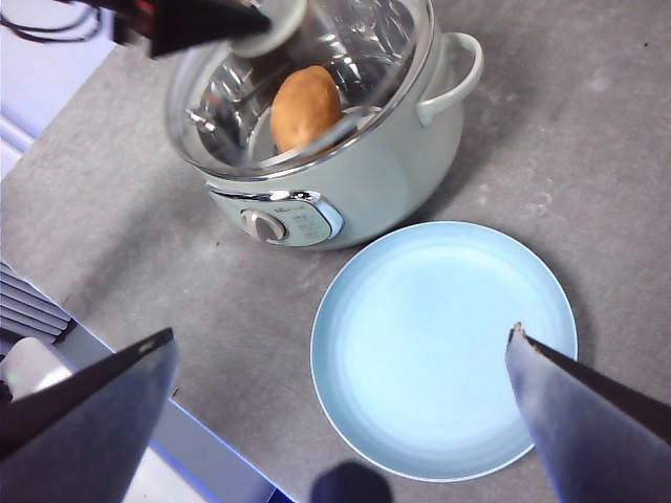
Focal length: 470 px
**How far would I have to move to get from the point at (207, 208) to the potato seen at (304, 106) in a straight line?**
0.201 metres

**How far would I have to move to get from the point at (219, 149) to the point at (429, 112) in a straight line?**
0.195 metres

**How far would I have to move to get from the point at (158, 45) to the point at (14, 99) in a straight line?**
1.184 metres

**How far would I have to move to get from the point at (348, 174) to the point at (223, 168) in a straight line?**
0.101 metres

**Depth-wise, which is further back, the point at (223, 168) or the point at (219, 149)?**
the point at (219, 149)

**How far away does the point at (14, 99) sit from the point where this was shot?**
1.231 metres

